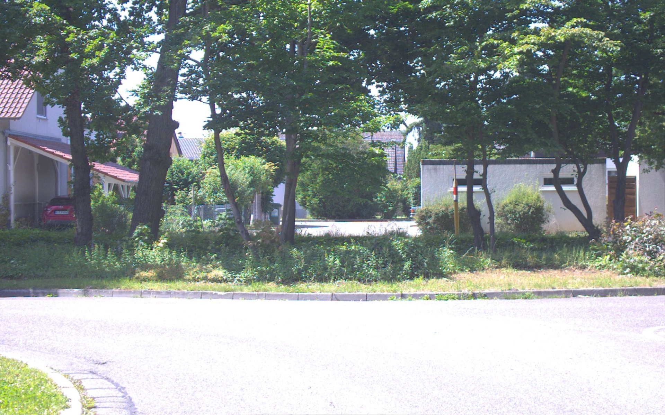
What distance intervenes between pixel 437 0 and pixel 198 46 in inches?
309

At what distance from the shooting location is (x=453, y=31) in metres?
25.2

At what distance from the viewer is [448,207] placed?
3665 centimetres

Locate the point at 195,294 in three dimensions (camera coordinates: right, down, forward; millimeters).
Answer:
(-2054, 1375, 18048)

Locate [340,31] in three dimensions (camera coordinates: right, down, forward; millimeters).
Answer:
(212, -3532, 24535)

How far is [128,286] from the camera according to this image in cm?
1873

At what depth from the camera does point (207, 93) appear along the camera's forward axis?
18.9m

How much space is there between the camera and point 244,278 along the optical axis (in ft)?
62.6

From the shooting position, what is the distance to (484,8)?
21.1m

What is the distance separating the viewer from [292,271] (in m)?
18.8

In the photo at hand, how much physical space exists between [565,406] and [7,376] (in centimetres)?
422

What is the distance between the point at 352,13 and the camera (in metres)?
21.4

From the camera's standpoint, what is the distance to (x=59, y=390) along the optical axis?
843cm

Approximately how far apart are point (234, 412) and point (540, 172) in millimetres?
30385

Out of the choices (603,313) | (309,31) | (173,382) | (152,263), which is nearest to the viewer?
(173,382)

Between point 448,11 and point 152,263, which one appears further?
point 448,11

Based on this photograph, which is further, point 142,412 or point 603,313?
point 603,313

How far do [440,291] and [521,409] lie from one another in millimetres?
9464

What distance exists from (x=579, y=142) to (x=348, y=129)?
6.82 meters

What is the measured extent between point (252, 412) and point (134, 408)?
87 cm

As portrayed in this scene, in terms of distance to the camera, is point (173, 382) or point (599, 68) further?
point (599, 68)

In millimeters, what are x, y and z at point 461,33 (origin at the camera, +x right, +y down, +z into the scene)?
(2595, -3323, 23396)

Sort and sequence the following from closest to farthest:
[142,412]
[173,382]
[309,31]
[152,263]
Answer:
[142,412]
[173,382]
[152,263]
[309,31]
